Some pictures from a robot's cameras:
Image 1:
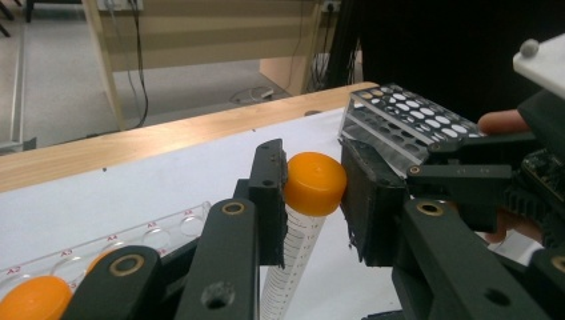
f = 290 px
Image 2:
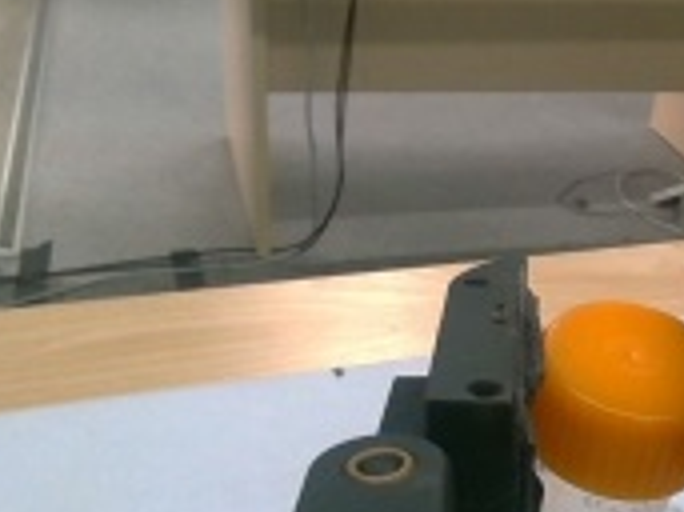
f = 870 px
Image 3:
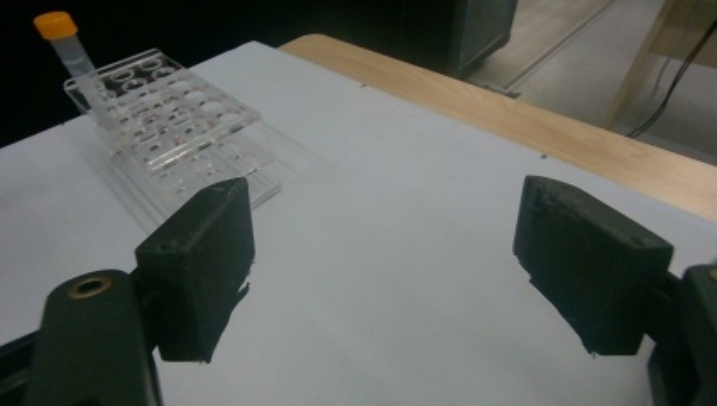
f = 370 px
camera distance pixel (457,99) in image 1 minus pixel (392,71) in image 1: -0.270 m
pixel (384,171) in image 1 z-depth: 0.085 m
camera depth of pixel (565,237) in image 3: 0.081 m
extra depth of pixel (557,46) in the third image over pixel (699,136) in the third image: 0.591 m
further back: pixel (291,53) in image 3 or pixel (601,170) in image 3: Pixel (291,53) in image 3
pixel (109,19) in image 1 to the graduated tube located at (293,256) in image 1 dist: 1.447 m
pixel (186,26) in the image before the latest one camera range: 2.909 m
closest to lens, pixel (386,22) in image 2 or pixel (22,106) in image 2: Pixel (386,22) in image 2
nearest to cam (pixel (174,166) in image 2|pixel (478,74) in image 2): Pixel (478,74) in image 2
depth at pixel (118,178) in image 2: 2.037 m
